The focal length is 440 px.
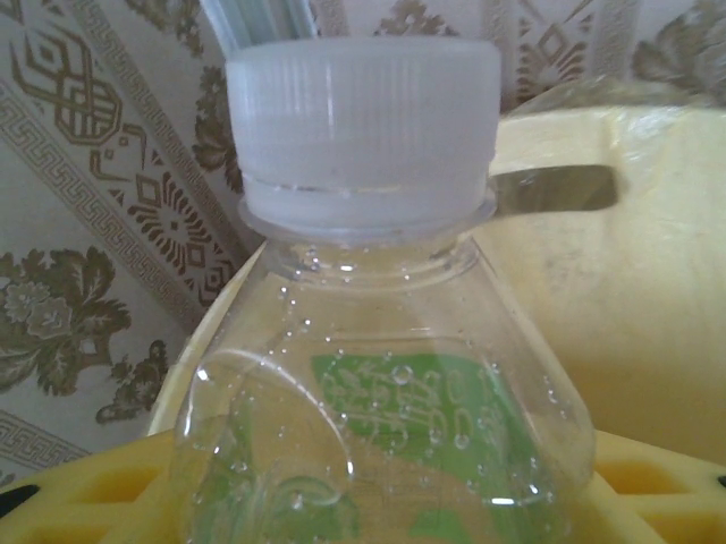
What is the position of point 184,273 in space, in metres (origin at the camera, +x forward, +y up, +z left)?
(0.242, -0.001, 0.100)

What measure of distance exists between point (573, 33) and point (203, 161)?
0.20 metres

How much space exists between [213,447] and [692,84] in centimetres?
24.7

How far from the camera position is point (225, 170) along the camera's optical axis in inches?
10.05

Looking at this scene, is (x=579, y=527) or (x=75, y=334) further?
(x=75, y=334)

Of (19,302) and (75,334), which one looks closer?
(19,302)

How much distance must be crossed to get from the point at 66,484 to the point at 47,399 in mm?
154

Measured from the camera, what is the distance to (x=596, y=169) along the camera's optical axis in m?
0.19

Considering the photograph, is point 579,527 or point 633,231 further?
point 633,231

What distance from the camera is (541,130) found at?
186mm

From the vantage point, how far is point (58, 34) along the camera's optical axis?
0.17 meters

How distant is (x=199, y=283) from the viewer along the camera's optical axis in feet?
0.83

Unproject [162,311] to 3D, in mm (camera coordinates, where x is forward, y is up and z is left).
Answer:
(234, -20, 109)

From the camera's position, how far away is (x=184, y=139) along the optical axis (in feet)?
0.74

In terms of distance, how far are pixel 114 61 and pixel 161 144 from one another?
0.131ft

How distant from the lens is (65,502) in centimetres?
6.0

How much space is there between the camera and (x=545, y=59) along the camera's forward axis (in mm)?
219

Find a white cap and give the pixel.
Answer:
(363, 125)
